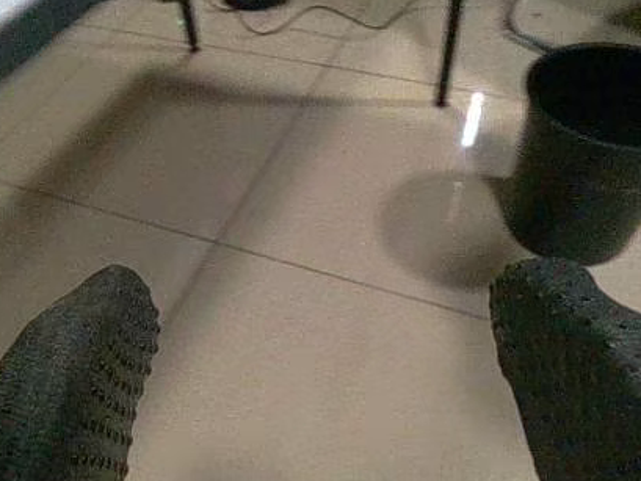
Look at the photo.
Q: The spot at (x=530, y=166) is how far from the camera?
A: roughly 37.6 inches
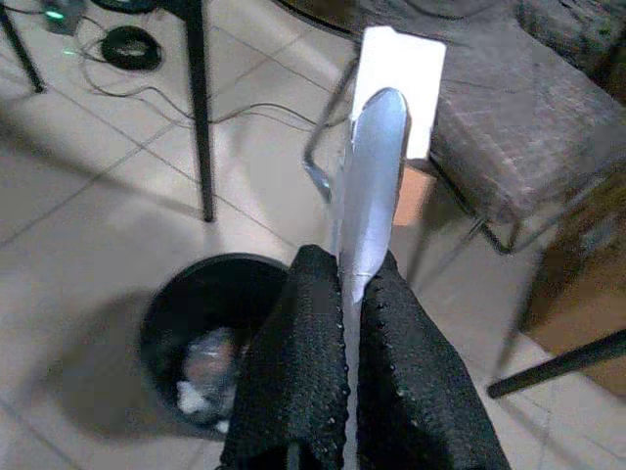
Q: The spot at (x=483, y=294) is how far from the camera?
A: roughly 35.9 inches
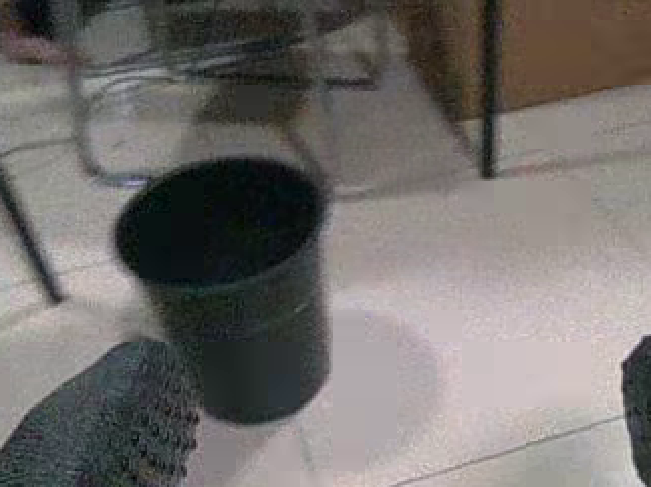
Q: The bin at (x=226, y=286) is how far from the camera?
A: roughly 33.5 inches
